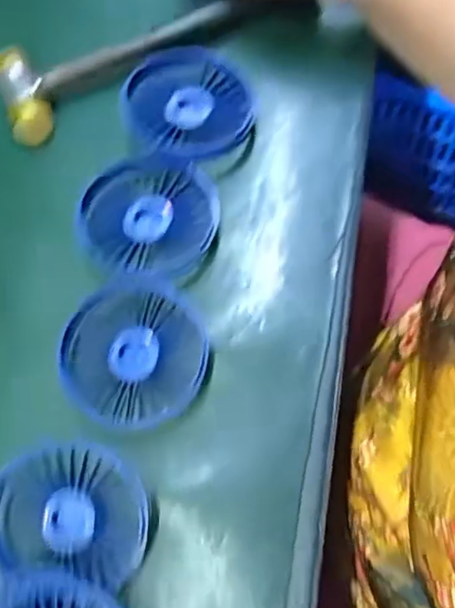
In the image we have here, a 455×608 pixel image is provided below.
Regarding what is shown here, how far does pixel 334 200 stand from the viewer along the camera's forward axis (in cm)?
39.7

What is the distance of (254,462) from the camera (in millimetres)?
341

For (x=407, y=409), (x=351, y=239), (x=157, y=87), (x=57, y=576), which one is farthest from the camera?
(x=157, y=87)

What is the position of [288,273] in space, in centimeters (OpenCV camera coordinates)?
(4.0, -1.8, 37.9)

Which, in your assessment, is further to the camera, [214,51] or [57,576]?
[214,51]

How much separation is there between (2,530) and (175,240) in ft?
0.654

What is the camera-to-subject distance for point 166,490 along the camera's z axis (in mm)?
331

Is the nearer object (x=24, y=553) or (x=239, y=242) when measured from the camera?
(x=24, y=553)

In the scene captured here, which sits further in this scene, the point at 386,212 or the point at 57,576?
the point at 386,212

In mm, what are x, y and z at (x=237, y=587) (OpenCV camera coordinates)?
(5, 154, 305)

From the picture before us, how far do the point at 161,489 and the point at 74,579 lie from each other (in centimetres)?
6.4

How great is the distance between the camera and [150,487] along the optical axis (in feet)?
1.088

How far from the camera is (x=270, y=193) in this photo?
0.410 meters

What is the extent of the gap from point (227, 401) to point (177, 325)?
0.056 metres

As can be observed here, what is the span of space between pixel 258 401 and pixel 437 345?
114 millimetres

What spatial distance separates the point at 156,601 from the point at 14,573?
0.077 m

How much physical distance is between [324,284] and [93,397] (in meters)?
0.159

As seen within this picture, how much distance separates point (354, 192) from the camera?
40.4cm

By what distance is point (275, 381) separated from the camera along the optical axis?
36.0cm

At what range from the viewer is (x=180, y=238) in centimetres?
39.6

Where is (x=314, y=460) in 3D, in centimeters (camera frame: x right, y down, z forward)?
(5.2, 9.4, 34.1)

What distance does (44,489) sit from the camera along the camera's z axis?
1.082 ft

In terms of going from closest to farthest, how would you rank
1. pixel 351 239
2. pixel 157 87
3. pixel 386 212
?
1. pixel 351 239
2. pixel 157 87
3. pixel 386 212
